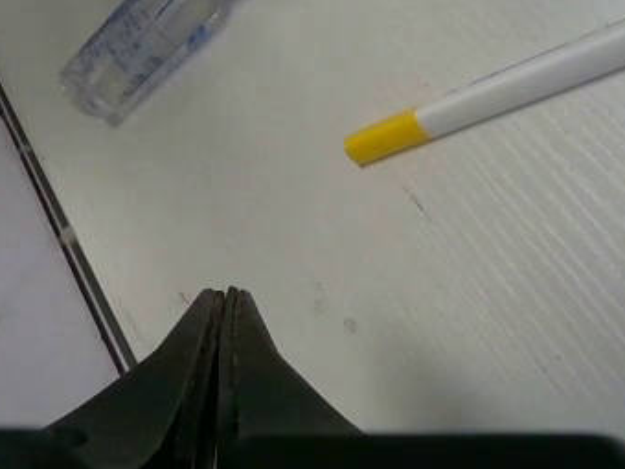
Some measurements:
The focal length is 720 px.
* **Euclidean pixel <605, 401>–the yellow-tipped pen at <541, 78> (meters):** 0.101
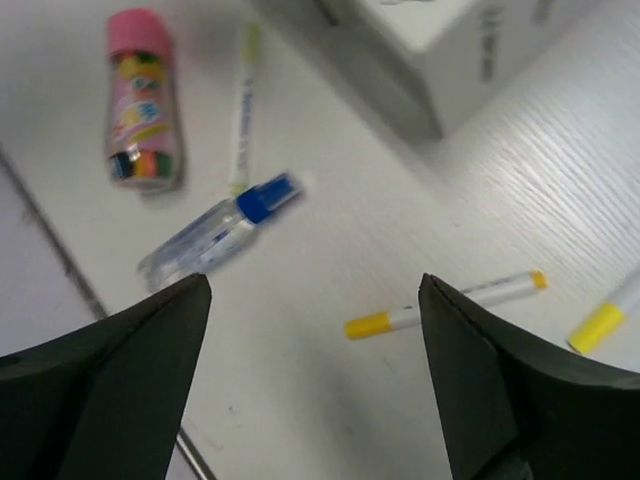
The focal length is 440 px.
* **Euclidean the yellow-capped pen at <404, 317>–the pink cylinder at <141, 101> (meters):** 0.229
